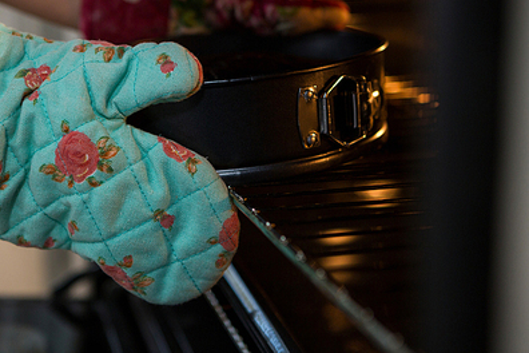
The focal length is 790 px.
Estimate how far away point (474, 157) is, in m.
0.396
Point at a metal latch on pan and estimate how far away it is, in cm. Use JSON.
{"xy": [338, 110], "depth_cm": 56.7}
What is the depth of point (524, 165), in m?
0.387
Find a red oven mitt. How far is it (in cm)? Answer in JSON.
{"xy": [190, 4], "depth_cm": 77.1}
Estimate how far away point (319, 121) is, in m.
0.561
